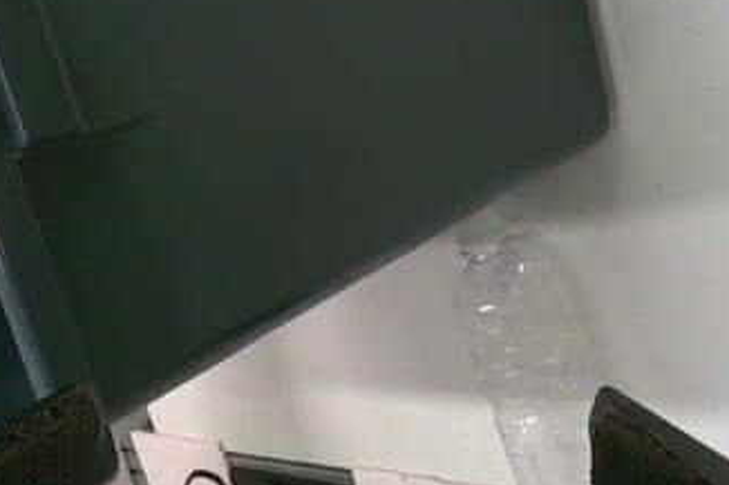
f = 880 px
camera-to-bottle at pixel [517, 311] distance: 52.2 cm
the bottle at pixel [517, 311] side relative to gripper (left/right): right
